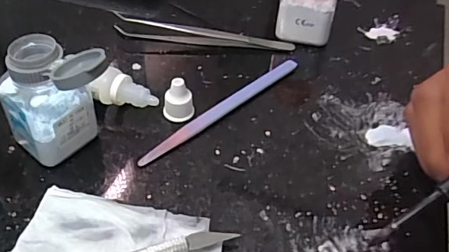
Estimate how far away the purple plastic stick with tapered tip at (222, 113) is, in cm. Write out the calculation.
Opposite edges: (137, 165), (295, 61)
Physical size across the line of sight ≈ 12.5 cm
Apparent size = √((295 − 137)² + (165 − 61)²) = 189 px
Focal length ≈ 430 px
Depth = focal length × physical size ÷ apparent size = 430 × 12.5 ÷ 189 = 28.4 cm
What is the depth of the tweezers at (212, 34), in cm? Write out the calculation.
Opposite edges: (117, 18), (294, 50)
Physical size across the line of sight ≈ 14.3 cm
Apparent size = √((294 − 117)² + (50 − 18)²) = 180 px
Depth = focal length × physical size ÷ apparent size = 430 × 14.3 ÷ 180 = 34.2 cm
